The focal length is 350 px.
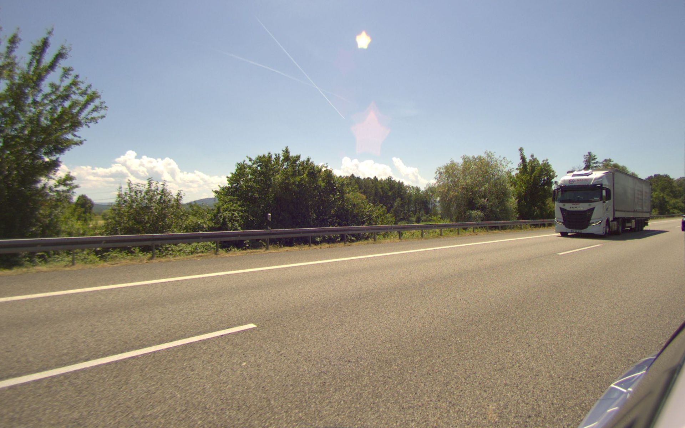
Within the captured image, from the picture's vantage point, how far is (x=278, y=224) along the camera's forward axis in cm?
1659

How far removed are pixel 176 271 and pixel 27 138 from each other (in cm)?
706

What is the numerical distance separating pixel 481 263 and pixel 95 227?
13.5 metres

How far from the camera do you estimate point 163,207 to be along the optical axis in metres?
13.7

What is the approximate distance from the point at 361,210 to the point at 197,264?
11726 millimetres

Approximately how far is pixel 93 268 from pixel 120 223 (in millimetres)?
4604

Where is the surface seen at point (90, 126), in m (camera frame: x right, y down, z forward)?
(-8.62, -2.82, 12.34)

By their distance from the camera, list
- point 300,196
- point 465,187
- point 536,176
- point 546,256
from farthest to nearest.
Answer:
1. point 536,176
2. point 465,187
3. point 300,196
4. point 546,256

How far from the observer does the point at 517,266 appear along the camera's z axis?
9374 millimetres

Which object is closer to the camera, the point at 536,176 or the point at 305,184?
the point at 305,184

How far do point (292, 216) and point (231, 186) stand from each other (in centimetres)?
329

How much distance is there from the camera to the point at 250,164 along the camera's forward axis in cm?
1690

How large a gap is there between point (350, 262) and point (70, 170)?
10.8 metres

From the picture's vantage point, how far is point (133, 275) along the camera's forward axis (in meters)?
7.88

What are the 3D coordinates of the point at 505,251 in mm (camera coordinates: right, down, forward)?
(6005, 1440, 12697)

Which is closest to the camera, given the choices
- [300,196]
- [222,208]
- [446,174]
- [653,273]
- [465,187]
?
[653,273]

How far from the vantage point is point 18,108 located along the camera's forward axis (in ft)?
37.5

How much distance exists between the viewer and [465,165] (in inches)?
1252

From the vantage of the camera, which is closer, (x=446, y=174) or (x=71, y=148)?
(x=71, y=148)

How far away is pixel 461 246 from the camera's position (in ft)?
47.0

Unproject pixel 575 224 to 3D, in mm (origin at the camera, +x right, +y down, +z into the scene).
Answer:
(14266, 813, 21268)

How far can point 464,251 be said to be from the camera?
41.7 feet

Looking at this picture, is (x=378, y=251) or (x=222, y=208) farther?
(x=222, y=208)
